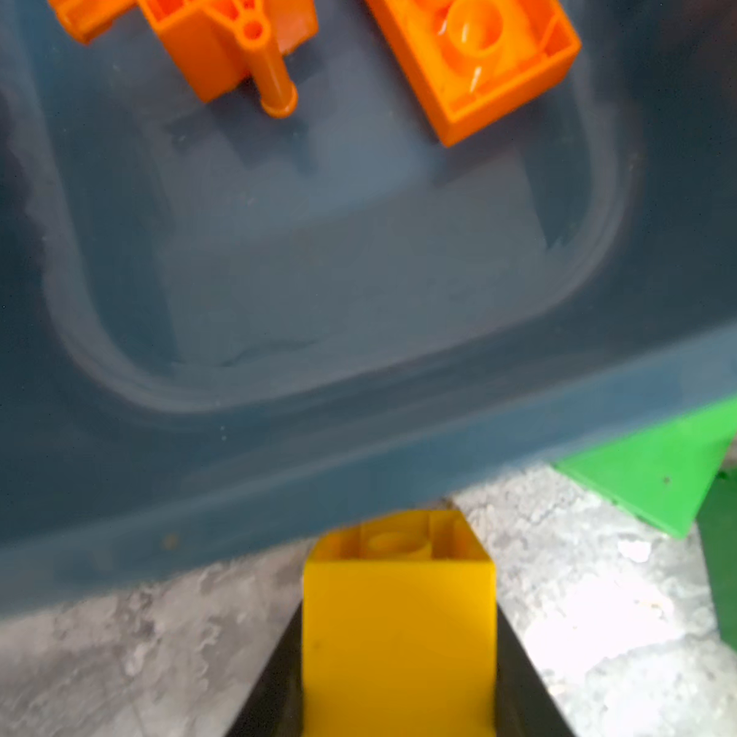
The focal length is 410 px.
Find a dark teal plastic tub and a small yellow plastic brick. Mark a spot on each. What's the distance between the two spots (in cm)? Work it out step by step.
Dark teal plastic tub: pixel (188, 331), depth ≈ 9.7 cm
Small yellow plastic brick: pixel (401, 579), depth ≈ 6.9 cm
Gap across the image ≈ 6.5 cm
Depth gap = 9.7 − 6.9 = 2.8 cm
Total distance = √(gap across the image² + depth gap²) = √(6.5² + 2.8²) = 7.1 cm
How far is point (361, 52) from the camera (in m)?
0.098
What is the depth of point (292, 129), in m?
0.098
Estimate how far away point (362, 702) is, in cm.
6.8
